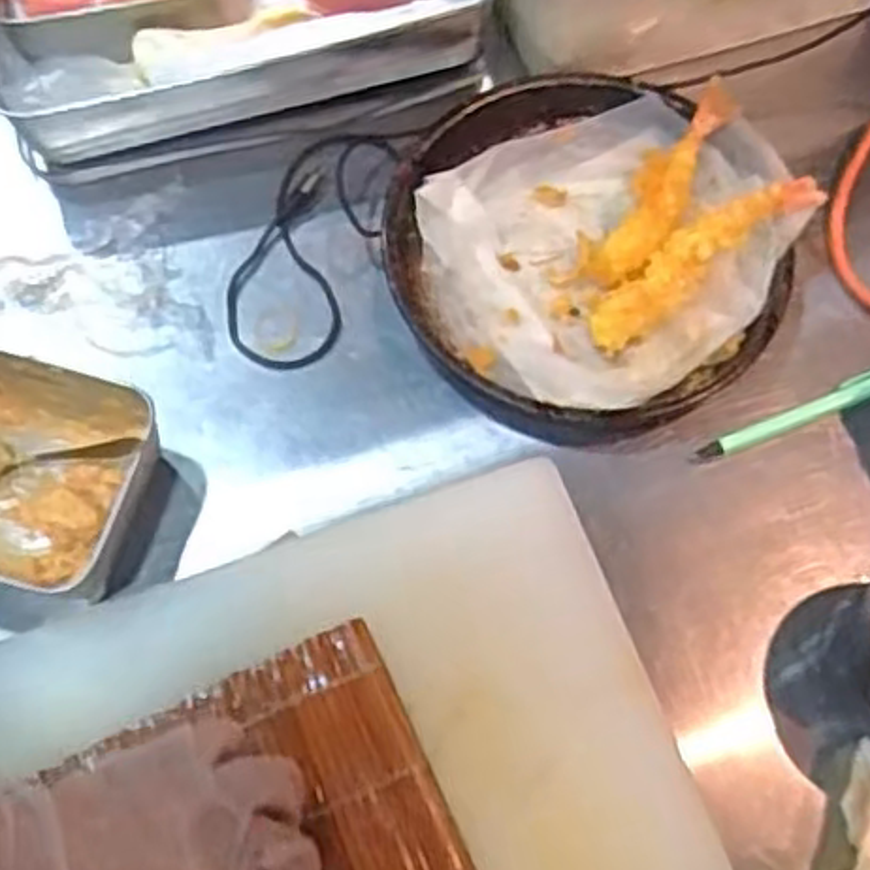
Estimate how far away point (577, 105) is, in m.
0.57
